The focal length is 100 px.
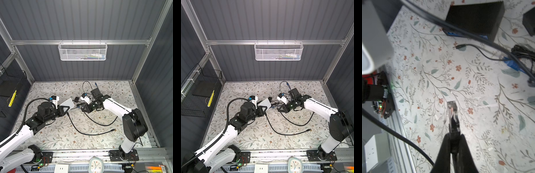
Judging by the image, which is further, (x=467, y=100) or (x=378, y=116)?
(x=378, y=116)

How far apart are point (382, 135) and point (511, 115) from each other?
0.43 metres

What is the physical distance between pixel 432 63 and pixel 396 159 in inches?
12.67

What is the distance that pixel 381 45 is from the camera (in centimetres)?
7.2

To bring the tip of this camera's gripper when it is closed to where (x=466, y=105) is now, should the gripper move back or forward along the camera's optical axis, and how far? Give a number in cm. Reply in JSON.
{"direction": "forward", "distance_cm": 13.2}

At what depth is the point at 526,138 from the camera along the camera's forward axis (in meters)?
0.16

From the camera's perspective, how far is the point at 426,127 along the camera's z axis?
287 mm

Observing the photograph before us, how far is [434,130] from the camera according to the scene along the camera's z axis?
0.886 ft

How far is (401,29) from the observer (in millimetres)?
448

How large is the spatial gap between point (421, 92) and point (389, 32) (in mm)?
399

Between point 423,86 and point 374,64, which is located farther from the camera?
point 423,86

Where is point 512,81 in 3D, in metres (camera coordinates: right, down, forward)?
(0.124, -0.010, 0.178)

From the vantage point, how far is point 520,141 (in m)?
0.16

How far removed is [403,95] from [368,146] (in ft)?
0.69

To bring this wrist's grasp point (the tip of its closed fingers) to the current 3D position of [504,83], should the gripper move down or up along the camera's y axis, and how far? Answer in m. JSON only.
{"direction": "up", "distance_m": 0.055}

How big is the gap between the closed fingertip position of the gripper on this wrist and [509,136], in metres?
0.14

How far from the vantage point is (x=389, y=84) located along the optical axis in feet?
1.45

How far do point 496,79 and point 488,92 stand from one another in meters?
0.03

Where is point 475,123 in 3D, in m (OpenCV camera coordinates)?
(0.060, 0.074, 0.208)

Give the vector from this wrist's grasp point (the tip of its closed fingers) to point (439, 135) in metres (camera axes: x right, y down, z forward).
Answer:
(-0.028, 0.070, 0.164)

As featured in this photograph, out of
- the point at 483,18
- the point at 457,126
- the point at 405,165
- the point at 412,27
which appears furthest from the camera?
the point at 412,27

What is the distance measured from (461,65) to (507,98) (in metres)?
0.13

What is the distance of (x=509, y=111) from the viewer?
0.17 m

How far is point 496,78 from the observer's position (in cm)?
19.5

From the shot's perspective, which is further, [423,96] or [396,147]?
[396,147]

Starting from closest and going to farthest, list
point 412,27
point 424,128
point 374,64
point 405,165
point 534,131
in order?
point 374,64 → point 534,131 → point 424,128 → point 405,165 → point 412,27

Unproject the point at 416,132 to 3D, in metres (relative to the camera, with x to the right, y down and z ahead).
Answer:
(-0.095, 0.131, 0.308)
